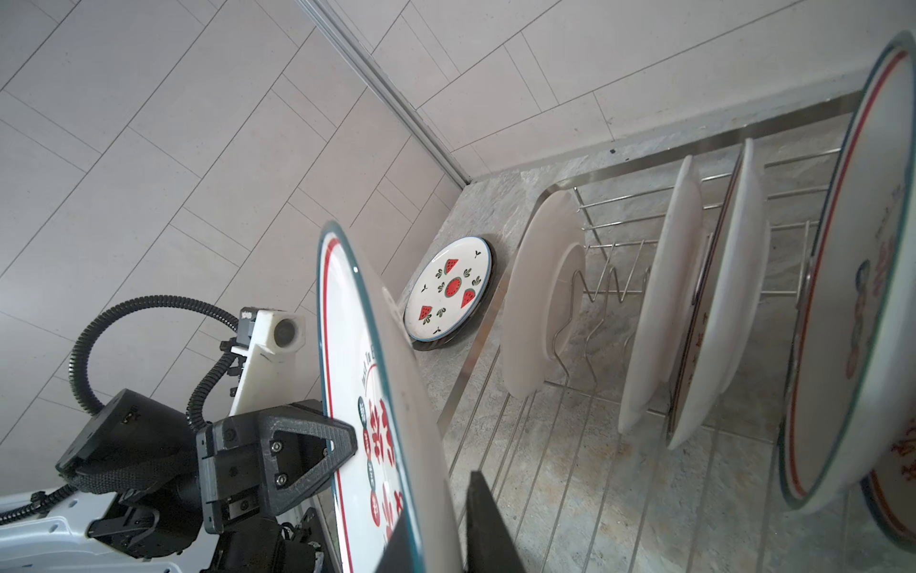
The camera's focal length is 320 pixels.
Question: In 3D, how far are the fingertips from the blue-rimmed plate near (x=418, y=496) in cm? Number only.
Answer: 3.7

